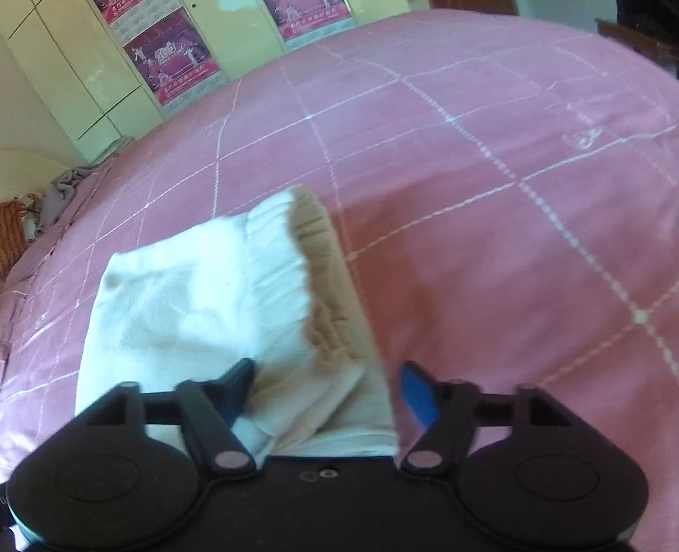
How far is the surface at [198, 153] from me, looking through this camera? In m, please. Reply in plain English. Approximately 0.547 m.
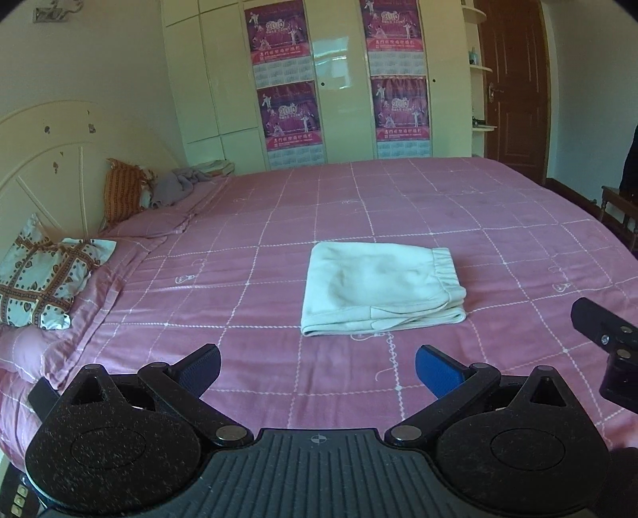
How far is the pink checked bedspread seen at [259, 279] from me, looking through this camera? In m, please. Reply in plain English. Approximately 0.684 m.
